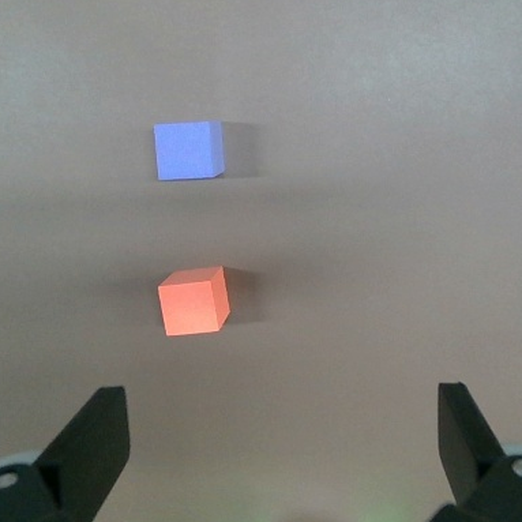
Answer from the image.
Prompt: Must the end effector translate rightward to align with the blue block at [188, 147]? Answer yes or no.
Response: no

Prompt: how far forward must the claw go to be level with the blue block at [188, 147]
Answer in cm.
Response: 41.0 cm ahead.

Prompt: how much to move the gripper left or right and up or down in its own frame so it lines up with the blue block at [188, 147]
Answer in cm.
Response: You'd move 12.3 cm left and 7.0 cm up.

